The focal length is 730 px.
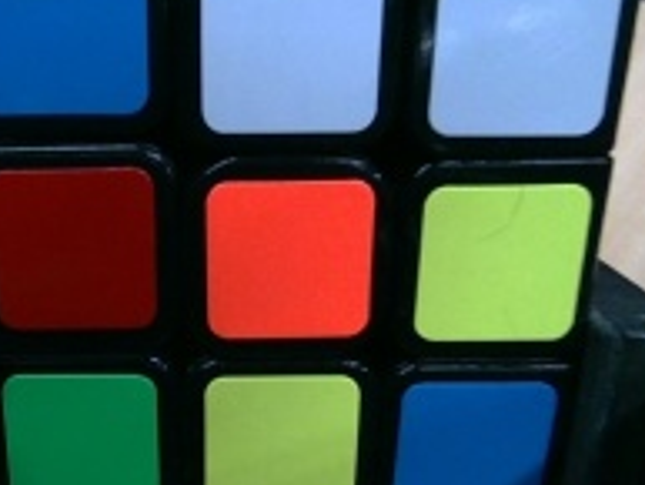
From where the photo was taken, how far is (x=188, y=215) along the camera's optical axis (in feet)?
0.23

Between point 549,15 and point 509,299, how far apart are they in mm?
28

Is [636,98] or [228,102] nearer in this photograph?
[228,102]

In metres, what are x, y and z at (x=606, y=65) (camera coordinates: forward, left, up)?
(0.075, -0.026, 0.017)

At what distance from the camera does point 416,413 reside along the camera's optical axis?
8.1 cm

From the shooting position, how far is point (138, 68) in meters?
0.07

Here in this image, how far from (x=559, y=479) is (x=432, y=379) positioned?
0.065ft

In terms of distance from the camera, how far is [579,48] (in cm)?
7.3

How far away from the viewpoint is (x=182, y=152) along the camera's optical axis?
0.07 meters

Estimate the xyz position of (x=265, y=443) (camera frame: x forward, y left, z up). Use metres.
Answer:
(0.079, 0.006, -0.022)

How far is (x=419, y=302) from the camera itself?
7.8 cm

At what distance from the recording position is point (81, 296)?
7.2 cm

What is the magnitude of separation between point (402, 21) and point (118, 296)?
0.126ft

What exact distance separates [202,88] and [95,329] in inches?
1.07

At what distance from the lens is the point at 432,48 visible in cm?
7.1

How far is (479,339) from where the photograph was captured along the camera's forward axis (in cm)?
8.1

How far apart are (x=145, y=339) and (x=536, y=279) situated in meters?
0.04

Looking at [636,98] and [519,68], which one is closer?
[519,68]

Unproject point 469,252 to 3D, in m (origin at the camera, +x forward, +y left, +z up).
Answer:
(0.077, -0.014, -0.001)

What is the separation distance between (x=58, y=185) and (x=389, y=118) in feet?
0.11
